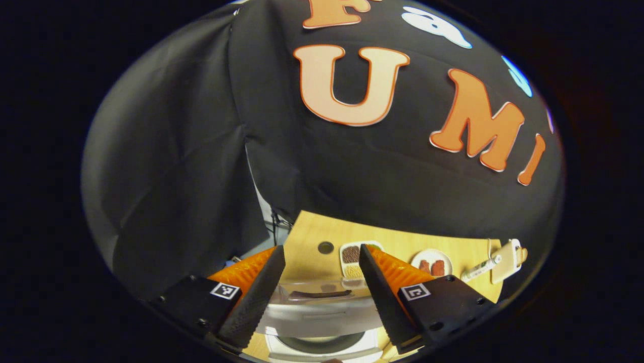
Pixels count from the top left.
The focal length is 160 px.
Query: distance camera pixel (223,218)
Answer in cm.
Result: I'd say 63.5 centimetres.
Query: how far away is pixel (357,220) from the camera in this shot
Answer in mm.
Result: Roughly 715 millimetres from the viewpoint.
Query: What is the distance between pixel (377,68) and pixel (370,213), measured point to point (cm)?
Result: About 60.7 centimetres.
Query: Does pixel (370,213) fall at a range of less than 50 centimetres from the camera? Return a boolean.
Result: false
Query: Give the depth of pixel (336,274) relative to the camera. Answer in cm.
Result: Roughly 43.5 centimetres.
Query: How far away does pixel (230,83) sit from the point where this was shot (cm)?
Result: Its depth is about 46.1 centimetres.
